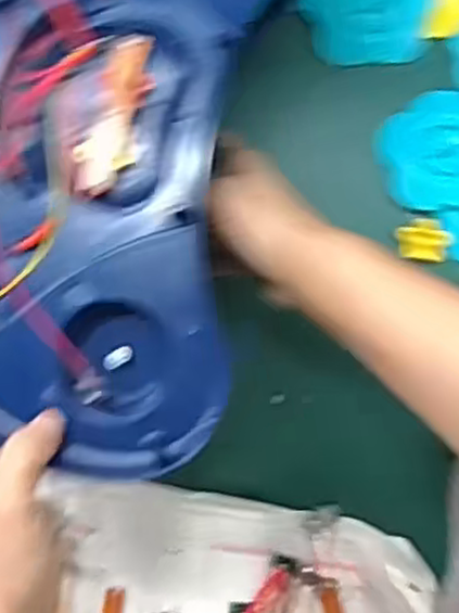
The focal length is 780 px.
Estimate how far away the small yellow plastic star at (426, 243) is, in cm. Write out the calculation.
Opposite edges: (396, 240), (451, 240)
True size ≈ 3.6 cm
Apparent size = 451 − 396 = 55 px
Depth = focal length × true size ÷ apparent size = 780 × 3.6 ÷ 55 = 51.1 cm
